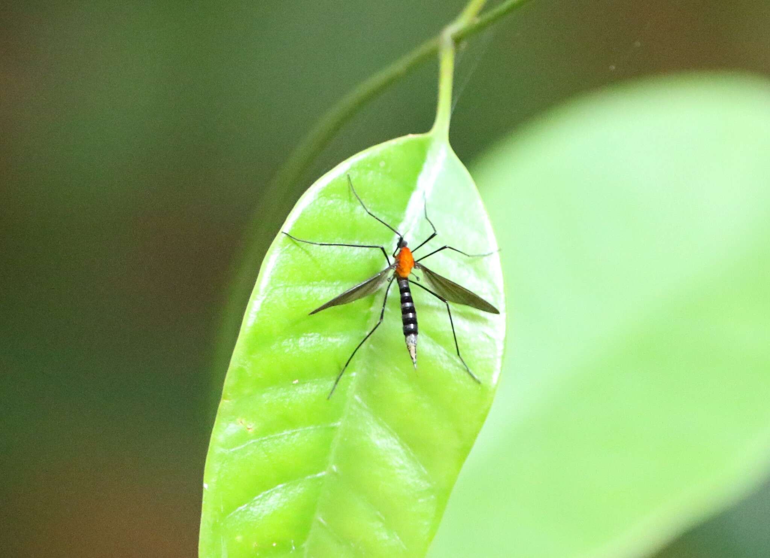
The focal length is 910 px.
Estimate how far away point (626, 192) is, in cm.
14.0
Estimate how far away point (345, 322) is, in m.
0.108
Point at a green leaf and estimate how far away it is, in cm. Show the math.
Pixel: (379, 396)
Edges: (293, 553), (434, 141)
Apparent span = sqrt((434 - 293)^2 + (553 - 141)^2) = 435 px
Real span ≈ 4.9 cm
Distance from the camera = focal length * real span / apparent span = 910 * 4.9 / 435 = 10.3 cm
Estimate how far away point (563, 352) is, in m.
0.134
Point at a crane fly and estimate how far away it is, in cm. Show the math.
Pixel: (403, 287)
Edges: (283, 232), (497, 313)
Apparent span = sqrt((497 - 283)^2 + (313 - 232)^2) = 229 px
Real span ≈ 2.8 cm
Distance from the camera = focal length * real span / apparent span = 910 * 2.8 / 229 = 11.1 cm
